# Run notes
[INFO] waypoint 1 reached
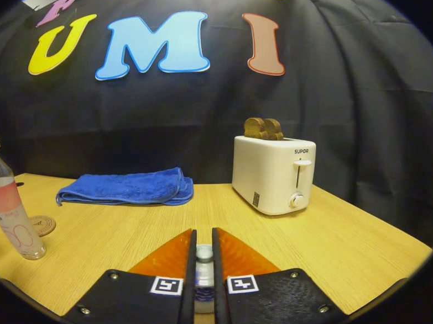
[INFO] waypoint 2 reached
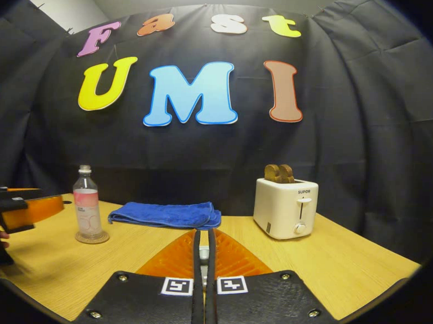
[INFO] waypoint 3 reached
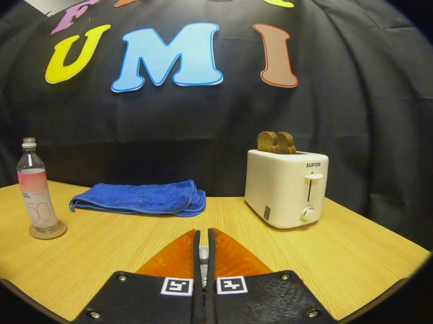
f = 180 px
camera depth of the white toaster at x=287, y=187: 302 mm
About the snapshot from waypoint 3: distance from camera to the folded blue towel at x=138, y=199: 406 mm
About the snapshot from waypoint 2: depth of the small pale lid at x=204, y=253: 105 mm
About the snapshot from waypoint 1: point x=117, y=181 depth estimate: 437 mm
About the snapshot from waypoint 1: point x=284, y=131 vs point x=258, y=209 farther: point x=284, y=131
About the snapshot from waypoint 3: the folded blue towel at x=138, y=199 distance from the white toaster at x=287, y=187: 347 mm
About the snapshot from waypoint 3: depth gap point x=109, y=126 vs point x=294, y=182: 176 mm
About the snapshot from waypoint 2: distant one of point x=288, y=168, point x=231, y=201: point x=231, y=201
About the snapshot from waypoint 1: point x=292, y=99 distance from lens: 537 mm
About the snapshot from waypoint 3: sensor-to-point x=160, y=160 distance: 512 mm
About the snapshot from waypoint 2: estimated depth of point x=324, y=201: 613 mm
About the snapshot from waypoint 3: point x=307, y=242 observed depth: 262 mm
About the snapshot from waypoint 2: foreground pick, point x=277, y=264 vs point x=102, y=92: point x=277, y=264
